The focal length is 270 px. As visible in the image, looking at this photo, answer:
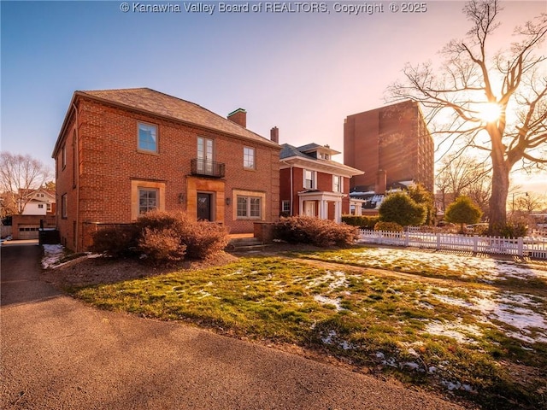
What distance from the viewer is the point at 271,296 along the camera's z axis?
552cm

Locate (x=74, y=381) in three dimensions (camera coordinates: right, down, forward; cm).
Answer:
(-206, 183, 279)

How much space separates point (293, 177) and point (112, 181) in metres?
14.0

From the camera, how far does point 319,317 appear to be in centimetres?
442

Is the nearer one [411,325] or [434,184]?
[411,325]

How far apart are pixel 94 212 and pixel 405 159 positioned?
5279 centimetres

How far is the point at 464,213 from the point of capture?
24.5 m

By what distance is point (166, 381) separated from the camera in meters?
2.78

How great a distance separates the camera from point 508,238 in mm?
12883

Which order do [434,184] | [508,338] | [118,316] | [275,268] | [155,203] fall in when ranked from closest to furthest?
[508,338]
[118,316]
[275,268]
[155,203]
[434,184]

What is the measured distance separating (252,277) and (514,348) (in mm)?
5325

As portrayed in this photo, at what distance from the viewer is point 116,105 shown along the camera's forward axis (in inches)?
466

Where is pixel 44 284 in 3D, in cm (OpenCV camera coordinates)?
(-572, 197, 670)

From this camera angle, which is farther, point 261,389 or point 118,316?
point 118,316

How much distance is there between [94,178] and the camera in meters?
11.2

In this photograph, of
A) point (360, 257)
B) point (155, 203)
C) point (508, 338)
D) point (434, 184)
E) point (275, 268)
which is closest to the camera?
point (508, 338)

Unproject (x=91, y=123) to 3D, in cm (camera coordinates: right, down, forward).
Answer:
(-761, -342, 1127)

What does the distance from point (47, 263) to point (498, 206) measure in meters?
22.0

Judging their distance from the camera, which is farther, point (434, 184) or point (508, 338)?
point (434, 184)

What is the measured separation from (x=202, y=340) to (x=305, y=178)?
20703mm

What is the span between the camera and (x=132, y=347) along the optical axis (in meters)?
3.50

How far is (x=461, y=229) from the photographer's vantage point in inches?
1001

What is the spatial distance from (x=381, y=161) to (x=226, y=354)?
54.6m
